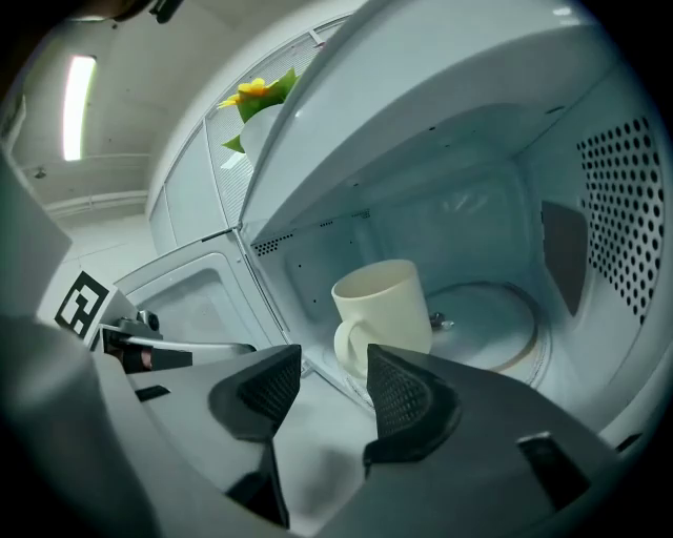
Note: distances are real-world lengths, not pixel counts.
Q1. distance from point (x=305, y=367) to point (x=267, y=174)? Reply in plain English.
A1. Between point (x=305, y=367) and point (x=267, y=174), the distance is 0.256 m.

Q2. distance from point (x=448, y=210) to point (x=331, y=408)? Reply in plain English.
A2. Between point (x=448, y=210) and point (x=331, y=408), the distance is 0.333 m.

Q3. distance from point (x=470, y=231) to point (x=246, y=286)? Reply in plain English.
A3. Between point (x=470, y=231) and point (x=246, y=286), the distance is 0.333 m.

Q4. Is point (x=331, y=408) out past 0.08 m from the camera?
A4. Yes.

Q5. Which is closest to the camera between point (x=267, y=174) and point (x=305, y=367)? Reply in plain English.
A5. Comparing point (x=267, y=174) with point (x=305, y=367), the nearer to the camera is point (x=267, y=174).

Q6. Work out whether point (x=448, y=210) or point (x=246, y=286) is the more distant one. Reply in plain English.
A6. From the camera's viewpoint, the farther of point (x=448, y=210) and point (x=246, y=286) is point (x=448, y=210).

